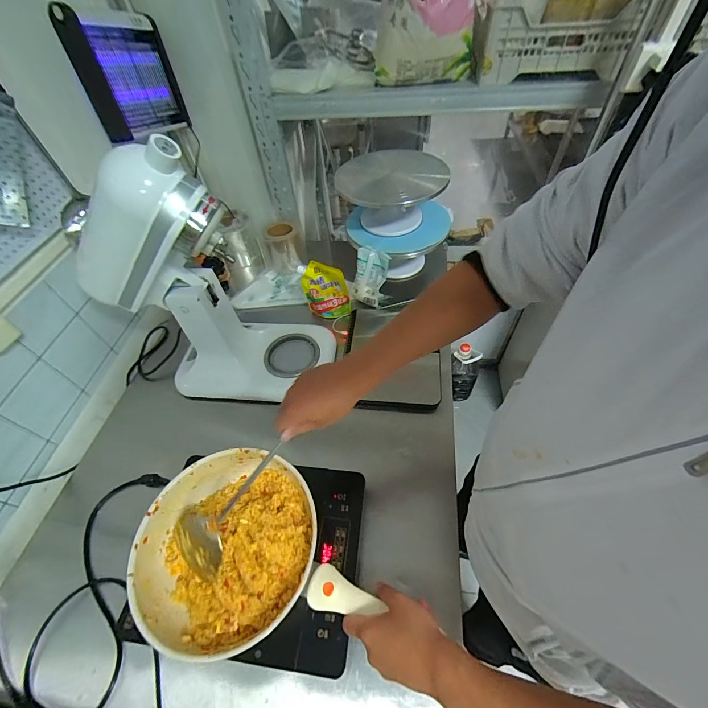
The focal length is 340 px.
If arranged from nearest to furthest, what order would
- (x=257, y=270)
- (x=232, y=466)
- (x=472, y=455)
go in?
(x=232, y=466), (x=257, y=270), (x=472, y=455)

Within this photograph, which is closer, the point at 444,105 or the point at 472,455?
the point at 444,105

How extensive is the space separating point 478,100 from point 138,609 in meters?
1.23

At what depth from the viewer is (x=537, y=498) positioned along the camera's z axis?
0.32 m

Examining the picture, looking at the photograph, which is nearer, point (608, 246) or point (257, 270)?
point (608, 246)

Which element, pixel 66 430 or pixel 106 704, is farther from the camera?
pixel 66 430

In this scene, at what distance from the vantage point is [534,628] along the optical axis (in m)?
0.40

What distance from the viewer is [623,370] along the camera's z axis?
0.757 ft

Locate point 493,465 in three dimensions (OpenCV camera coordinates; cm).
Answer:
(16.4, 13.1, 39.5)

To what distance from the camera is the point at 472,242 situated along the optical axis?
1336mm

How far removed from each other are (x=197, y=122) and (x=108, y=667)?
4.530 feet

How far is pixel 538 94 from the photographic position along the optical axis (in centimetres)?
84.9

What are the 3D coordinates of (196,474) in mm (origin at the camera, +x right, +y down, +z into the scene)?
(-265, 204, 569)

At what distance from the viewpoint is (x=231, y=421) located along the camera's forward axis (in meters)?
1.03

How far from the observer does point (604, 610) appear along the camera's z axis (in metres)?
0.25

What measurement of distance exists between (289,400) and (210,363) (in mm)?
390

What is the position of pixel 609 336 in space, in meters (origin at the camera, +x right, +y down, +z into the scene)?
(0.187, -0.013, 0.247)

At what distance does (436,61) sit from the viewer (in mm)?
835

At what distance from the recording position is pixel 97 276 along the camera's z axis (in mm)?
625

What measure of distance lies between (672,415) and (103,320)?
0.99 m

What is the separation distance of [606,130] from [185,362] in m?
1.20

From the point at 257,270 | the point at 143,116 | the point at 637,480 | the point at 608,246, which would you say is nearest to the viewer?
the point at 637,480

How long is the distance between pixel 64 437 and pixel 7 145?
1.846 ft
